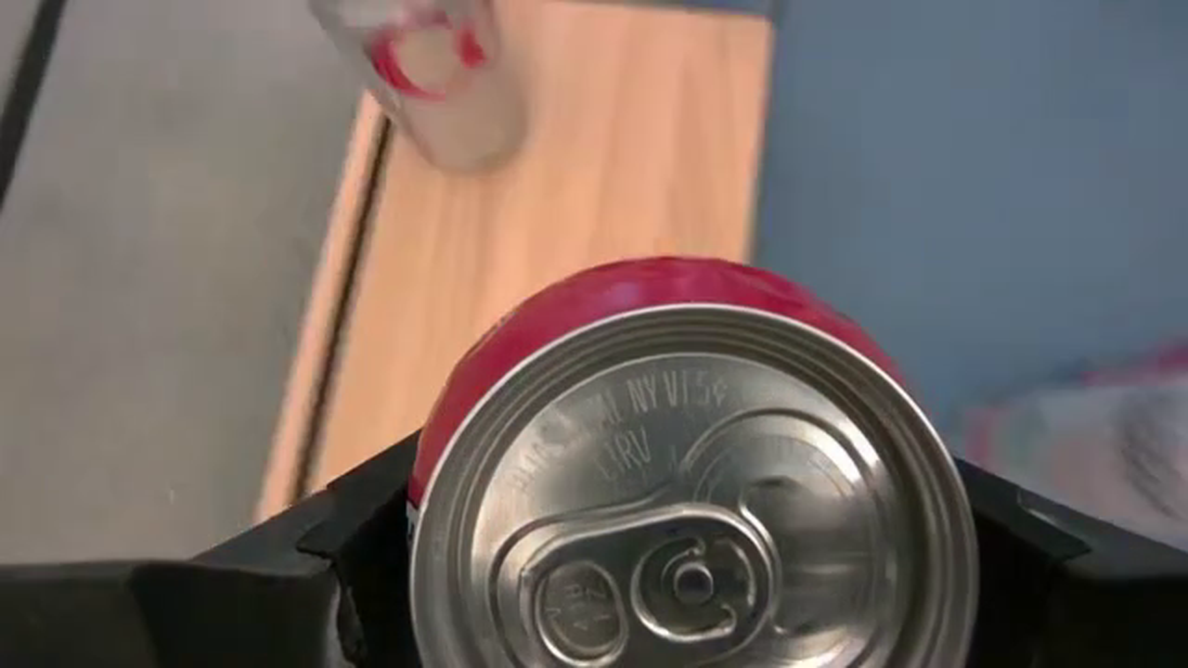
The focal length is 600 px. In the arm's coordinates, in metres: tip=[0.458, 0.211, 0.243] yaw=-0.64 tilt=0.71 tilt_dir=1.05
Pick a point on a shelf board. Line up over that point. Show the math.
Shelf board: at (594, 167)
Going straight down, the gripper lands at: (655, 446)
Gap right in the image ≈ -0.031 m
Gap up in the image ≈ 0.184 m
Image right, in the arm's axes = (cos(yaw), sin(yaw)) = (cos(-0.64), sin(-0.64)) = (0.802, -0.597)
Image up, in the arm's axes = (-sin(yaw), cos(yaw)) = (0.597, 0.802)
Move = gap right × image right + gap up × image up = -0.031 × (0.802, -0.597) + 0.184 × (0.597, 0.802) = (0.085, 0.166) m
Goal = tip + move = (0.458, 0.211) + (0.085, 0.166) = (0.543, 0.377) m
Length of the move = √(0.085² + 0.166²) = 0.186 m
Lined up already (within 0.02 m)? 0.186 ≥ 0.02, so no
